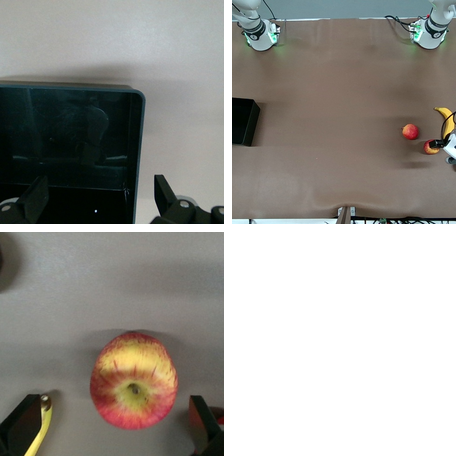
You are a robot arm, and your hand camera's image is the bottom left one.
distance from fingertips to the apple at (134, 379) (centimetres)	3
